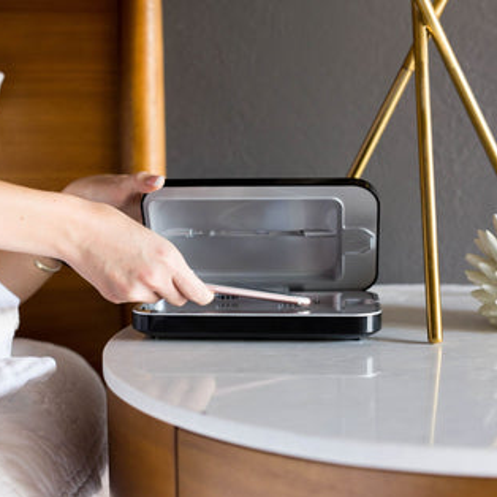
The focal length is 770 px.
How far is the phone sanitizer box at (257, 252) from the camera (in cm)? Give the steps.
Edge pixels: (132, 311), (381, 311)
Real size ≈ 30.5 cm
Size in pixels = 381 - 132 = 249 px
Distance = focal length * real size / size in pixels = 770 * 30.5 / 249 = 94.3 cm
